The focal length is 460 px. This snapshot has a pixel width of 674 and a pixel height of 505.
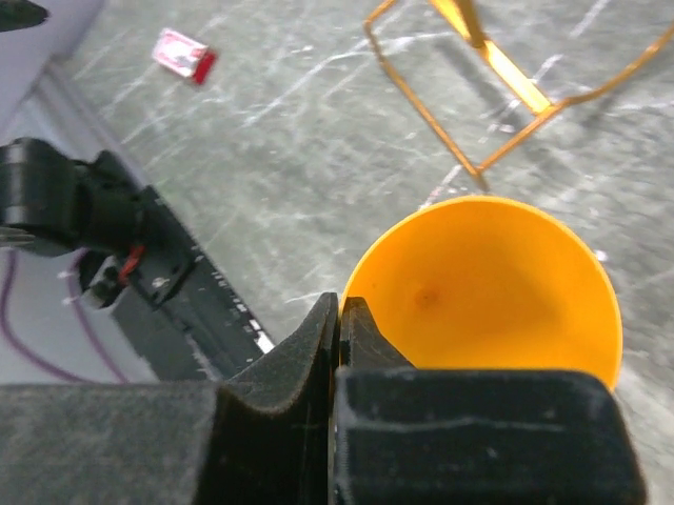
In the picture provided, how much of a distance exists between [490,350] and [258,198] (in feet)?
0.976

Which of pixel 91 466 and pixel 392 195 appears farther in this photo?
pixel 392 195

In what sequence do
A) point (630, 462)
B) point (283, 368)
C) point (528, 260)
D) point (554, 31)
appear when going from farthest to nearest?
point (554, 31), point (528, 260), point (283, 368), point (630, 462)

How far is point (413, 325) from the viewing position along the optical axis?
0.602ft

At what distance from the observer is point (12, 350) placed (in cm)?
56.1

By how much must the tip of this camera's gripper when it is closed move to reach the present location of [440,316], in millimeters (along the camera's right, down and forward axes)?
(39, 7, 31)

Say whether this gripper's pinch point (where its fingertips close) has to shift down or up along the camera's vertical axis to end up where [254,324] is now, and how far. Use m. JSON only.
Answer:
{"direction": "down", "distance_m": 0.045}

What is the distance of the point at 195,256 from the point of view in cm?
44.7

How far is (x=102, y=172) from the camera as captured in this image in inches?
20.31

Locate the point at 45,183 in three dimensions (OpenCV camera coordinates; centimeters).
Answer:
(-22.8, -5.4, 36.9)

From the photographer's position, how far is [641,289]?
275 mm

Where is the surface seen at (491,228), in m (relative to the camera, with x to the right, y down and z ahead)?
(0.051, -0.008, 0.148)

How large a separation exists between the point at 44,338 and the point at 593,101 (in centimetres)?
59.4

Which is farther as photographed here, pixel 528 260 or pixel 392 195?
pixel 392 195

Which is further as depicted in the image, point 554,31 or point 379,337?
point 554,31

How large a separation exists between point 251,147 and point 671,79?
13.23 inches

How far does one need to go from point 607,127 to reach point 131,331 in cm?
45.7

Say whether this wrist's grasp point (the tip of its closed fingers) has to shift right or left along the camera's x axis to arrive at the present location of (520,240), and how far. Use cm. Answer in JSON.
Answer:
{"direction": "right", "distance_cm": 5.7}

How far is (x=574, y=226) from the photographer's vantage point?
0.298 meters

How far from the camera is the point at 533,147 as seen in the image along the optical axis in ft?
1.039

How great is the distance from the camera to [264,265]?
0.411 m

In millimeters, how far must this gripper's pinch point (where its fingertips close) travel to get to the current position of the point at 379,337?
46

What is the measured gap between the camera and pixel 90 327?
50.0cm

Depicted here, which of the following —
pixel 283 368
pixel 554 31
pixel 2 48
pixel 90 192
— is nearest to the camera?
pixel 283 368

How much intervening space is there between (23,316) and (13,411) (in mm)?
633

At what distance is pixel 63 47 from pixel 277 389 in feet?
2.276

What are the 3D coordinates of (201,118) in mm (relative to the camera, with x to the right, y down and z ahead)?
(-137, -137, 473)
